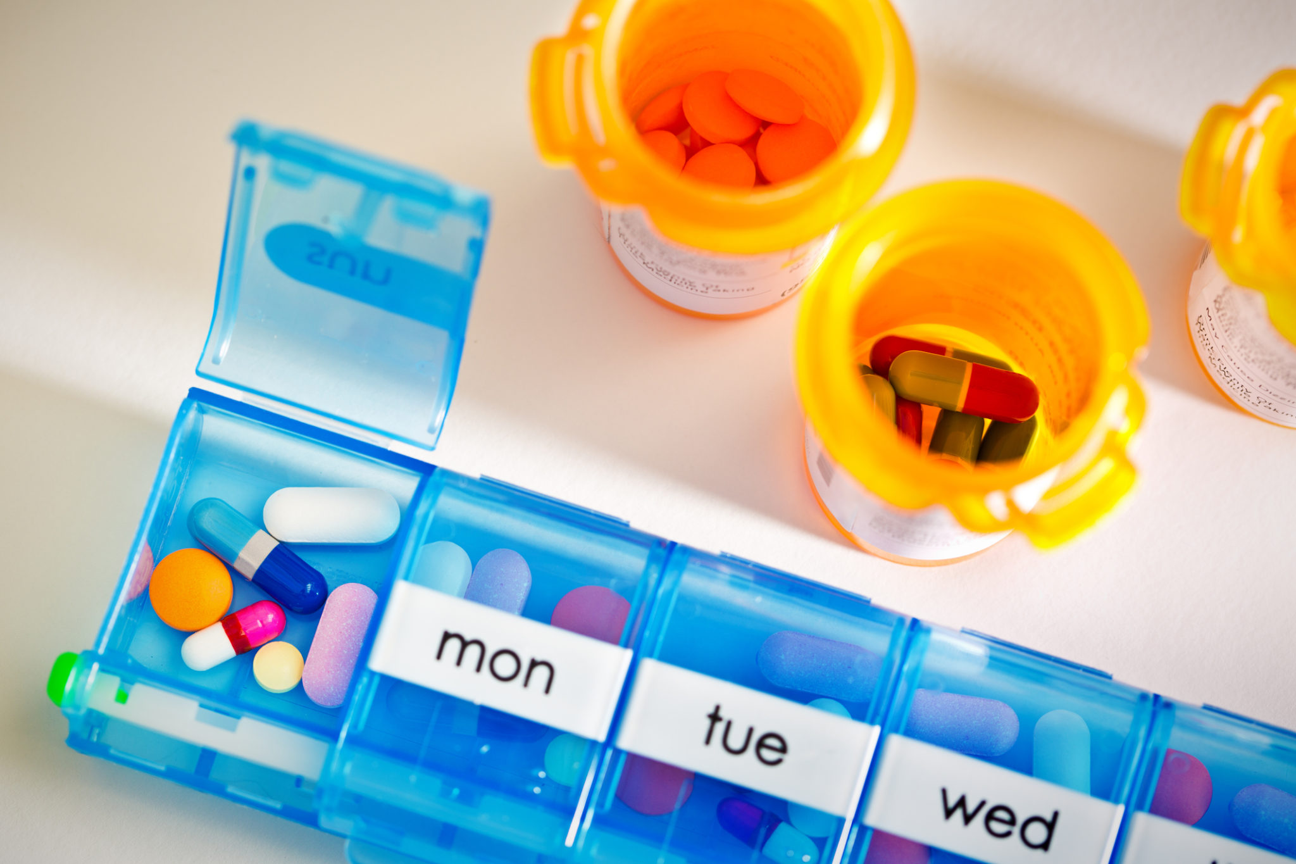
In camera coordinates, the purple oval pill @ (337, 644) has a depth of 156 mm.
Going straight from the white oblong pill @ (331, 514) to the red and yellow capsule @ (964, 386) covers 86 mm.
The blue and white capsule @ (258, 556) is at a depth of 158 mm.
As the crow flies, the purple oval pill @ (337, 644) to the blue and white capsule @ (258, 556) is 16 mm.
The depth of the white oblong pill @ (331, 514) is 160 mm.
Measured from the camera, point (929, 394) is 160 mm away.
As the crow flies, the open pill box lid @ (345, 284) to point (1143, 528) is 118 mm.
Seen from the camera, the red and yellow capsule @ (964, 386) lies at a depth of 159 mm.
